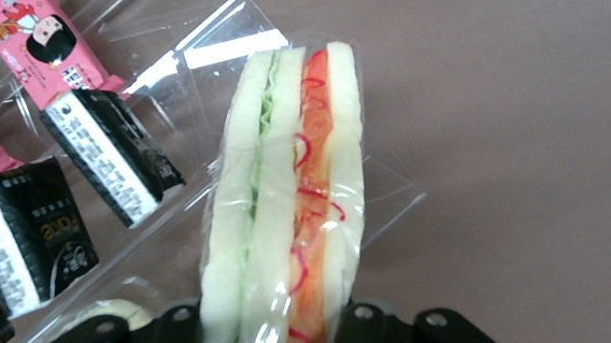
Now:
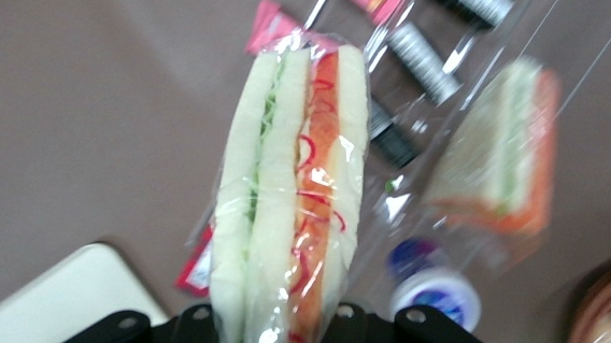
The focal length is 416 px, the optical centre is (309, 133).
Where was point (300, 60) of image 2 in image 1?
moved
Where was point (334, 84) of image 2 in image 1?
moved
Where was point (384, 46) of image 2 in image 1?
hidden
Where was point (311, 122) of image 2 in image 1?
moved
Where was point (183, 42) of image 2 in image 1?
out of view
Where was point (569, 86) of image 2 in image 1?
hidden
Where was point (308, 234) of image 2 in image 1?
moved
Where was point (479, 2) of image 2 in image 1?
[109, 181]
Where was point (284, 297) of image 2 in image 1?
moved
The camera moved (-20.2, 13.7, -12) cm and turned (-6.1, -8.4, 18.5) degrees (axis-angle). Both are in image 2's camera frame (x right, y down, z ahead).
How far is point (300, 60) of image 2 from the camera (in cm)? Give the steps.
Same point in image 1: it moved, so can't triangulate
Estimated depth ≈ 18.5 cm
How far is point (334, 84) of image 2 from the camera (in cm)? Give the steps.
Same point in image 1: it moved, so can't triangulate
Estimated depth ≈ 17.3 cm
